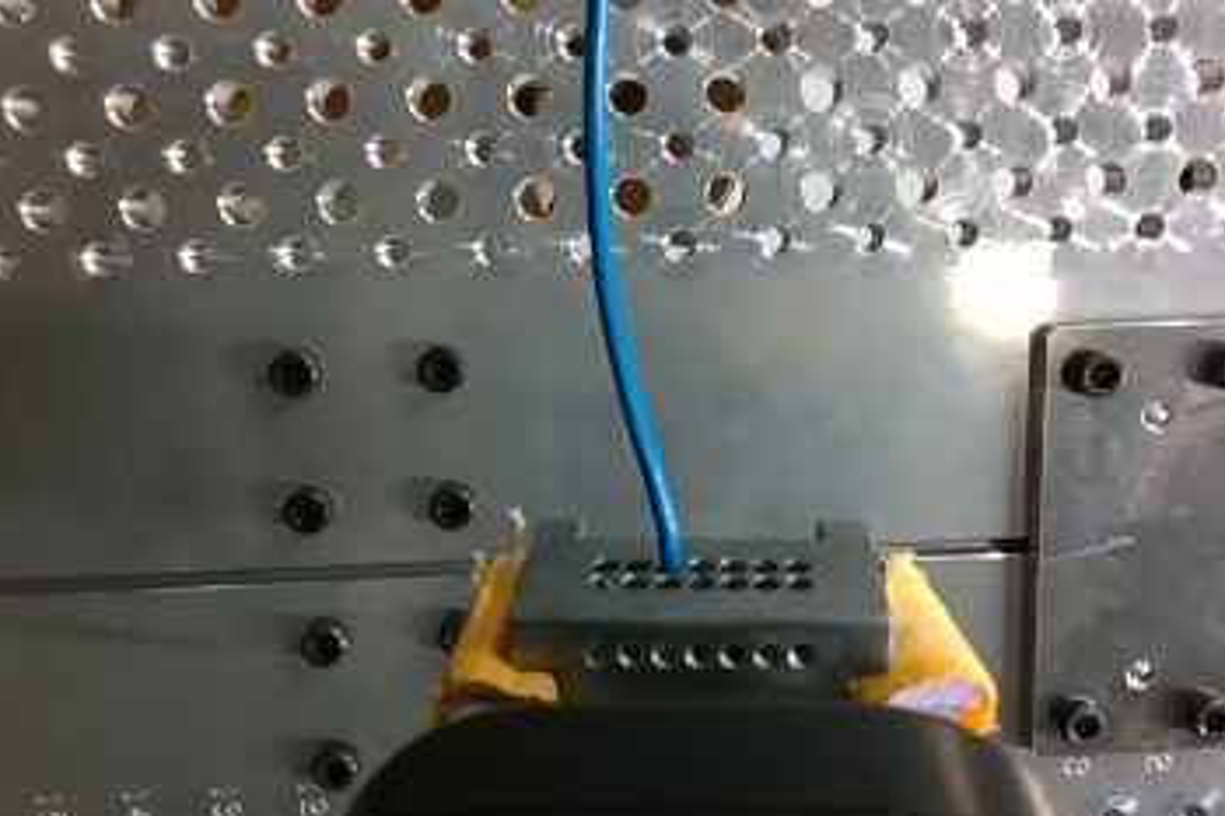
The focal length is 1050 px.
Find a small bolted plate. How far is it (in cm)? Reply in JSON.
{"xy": [1146, 450], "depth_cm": 23.3}
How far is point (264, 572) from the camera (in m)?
0.23
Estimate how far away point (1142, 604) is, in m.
0.24
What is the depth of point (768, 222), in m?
0.22
